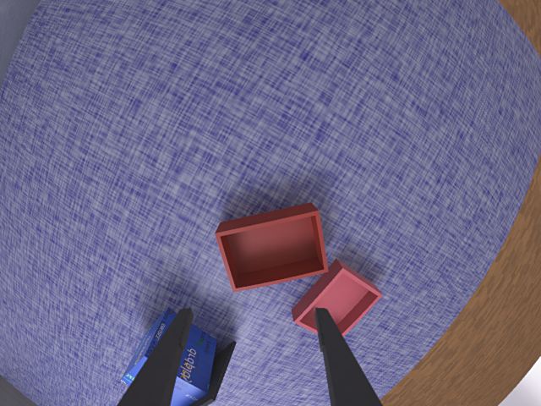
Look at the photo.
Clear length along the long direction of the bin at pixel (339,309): 9.2 cm
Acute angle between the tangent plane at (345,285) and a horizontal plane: 0°
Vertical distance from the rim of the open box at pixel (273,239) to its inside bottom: 3.8 cm
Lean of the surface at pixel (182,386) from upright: 90°
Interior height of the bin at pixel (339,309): 2.5 cm
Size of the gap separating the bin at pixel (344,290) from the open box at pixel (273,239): 1.9 cm
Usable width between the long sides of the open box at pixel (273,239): 6.9 cm
